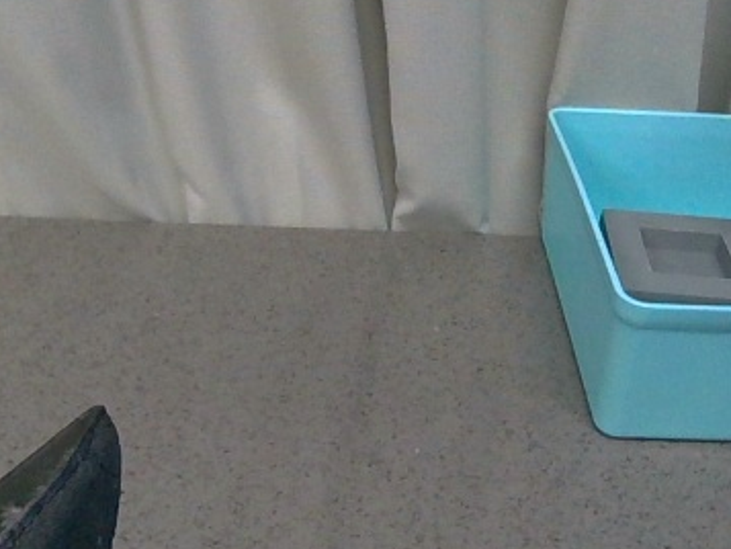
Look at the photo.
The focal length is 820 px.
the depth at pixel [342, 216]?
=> Close to 65.8 centimetres.
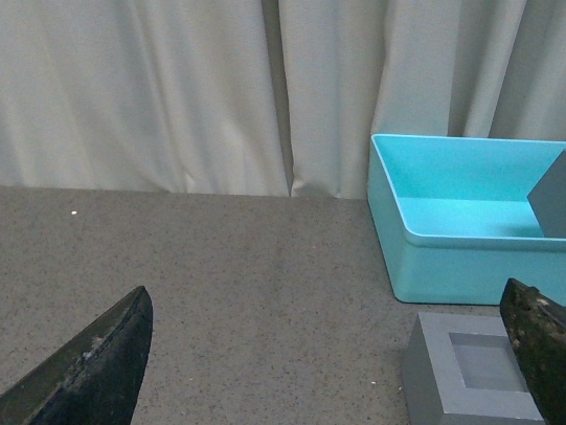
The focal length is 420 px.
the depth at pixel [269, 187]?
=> Close to 65.5 centimetres.
